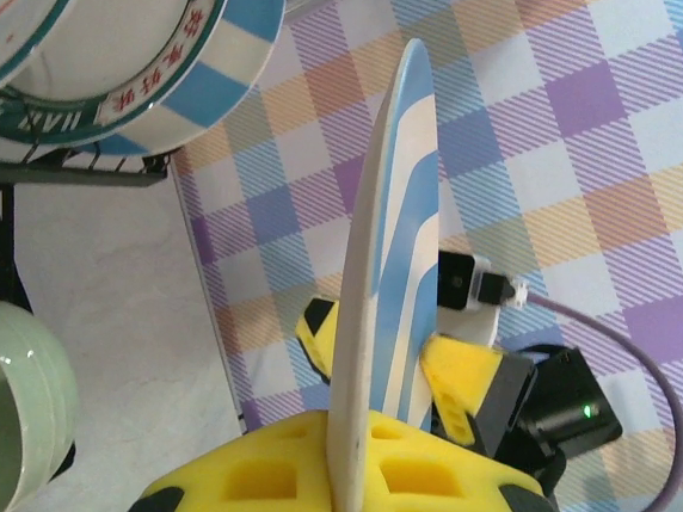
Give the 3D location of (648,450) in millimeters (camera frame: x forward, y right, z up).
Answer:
(675, 443, -281)

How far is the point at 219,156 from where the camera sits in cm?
86.9

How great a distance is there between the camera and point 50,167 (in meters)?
0.241

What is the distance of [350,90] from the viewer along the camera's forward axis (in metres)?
0.796

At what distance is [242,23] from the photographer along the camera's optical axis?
273 millimetres

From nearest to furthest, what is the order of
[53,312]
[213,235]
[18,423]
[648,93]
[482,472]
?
[482,472]
[18,423]
[53,312]
[648,93]
[213,235]

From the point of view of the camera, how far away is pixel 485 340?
324 millimetres

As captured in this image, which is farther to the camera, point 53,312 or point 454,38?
point 454,38

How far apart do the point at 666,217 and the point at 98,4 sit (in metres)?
0.726

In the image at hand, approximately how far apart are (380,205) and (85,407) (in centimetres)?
53.7

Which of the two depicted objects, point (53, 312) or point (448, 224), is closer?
point (53, 312)

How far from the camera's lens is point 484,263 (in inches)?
13.12

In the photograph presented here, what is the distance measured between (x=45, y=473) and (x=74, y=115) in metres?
0.226

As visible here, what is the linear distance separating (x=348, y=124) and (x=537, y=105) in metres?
0.300

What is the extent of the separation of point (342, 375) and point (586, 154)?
0.732 m

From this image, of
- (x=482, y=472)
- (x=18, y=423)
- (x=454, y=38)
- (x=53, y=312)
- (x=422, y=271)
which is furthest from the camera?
(x=454, y=38)

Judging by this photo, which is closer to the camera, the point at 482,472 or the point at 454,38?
the point at 482,472

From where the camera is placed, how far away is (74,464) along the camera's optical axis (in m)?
0.470

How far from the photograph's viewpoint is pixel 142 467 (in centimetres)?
55.0

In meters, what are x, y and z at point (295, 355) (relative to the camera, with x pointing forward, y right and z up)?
(0.828, -0.081, -0.175)

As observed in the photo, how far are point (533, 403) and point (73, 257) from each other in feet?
1.680

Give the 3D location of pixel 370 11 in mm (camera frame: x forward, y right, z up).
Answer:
(785, 49, 412)

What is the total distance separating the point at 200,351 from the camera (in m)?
0.718
